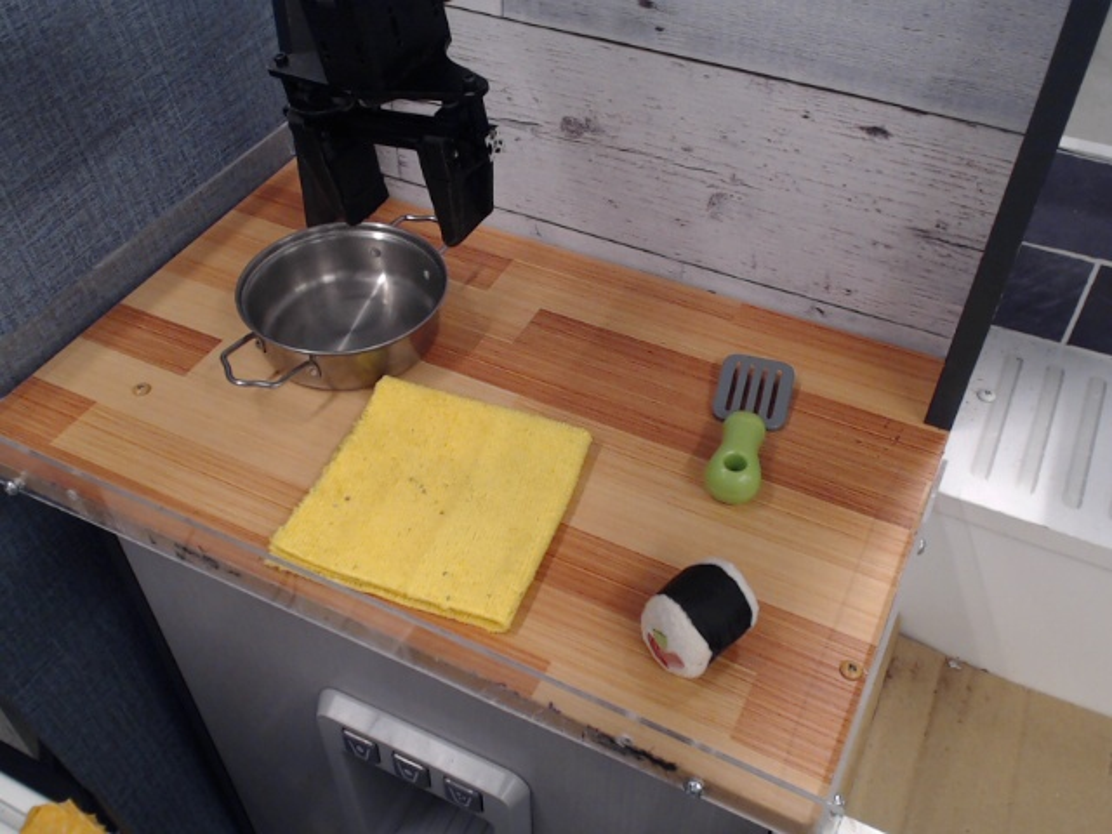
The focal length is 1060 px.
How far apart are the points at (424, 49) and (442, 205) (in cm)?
5.9
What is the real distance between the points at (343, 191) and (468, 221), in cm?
5.9
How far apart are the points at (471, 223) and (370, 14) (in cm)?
8.9
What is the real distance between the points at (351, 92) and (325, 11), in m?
0.030
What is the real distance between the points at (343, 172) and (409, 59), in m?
0.063
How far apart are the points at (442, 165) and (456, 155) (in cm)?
0.7
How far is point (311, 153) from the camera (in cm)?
43.1
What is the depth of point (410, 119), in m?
0.410
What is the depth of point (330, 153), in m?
0.432
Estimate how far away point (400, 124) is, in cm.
40.9
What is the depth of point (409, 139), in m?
0.410
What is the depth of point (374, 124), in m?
0.414
